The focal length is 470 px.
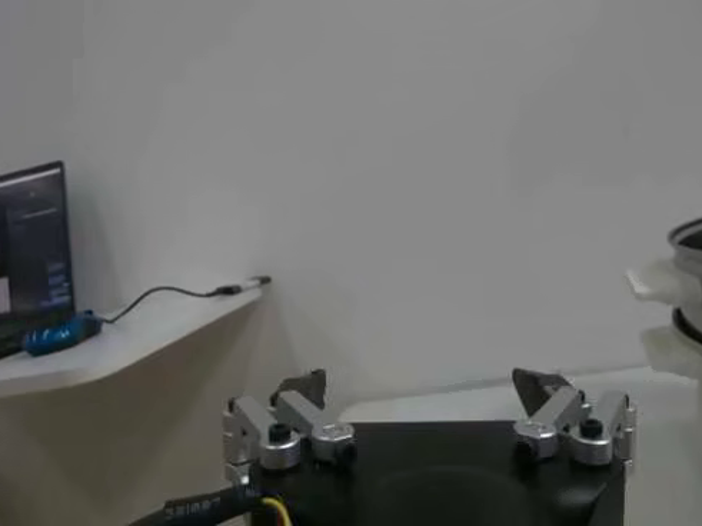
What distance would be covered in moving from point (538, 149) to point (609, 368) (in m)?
0.324

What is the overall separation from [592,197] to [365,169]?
12.56 inches

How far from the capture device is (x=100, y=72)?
791 mm

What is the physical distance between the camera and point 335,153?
0.698 meters

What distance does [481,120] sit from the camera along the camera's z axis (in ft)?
2.073

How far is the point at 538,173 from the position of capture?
621mm

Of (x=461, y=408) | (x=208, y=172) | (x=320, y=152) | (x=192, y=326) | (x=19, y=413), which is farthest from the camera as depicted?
(x=19, y=413)

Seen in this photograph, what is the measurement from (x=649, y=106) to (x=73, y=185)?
2.939ft

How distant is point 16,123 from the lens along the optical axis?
0.853 m

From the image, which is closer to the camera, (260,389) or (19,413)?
(260,389)

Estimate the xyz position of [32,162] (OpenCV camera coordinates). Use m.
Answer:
(-0.544, -0.172, 0.857)

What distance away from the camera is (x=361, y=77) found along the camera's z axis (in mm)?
671

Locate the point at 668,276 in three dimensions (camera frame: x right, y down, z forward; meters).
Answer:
(0.253, 0.011, 0.349)

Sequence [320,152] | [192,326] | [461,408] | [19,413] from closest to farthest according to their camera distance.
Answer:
[192,326], [461,408], [320,152], [19,413]

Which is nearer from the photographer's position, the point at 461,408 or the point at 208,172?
the point at 461,408

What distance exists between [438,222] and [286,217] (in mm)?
233

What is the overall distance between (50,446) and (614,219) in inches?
41.43

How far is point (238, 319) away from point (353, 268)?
0.215m

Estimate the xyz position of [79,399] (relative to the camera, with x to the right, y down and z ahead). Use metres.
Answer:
(-0.490, 0.248, 0.894)

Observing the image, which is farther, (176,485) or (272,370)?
(176,485)

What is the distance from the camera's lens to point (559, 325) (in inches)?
25.31

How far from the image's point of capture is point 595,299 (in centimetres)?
62.4

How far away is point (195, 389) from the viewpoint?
0.823 m
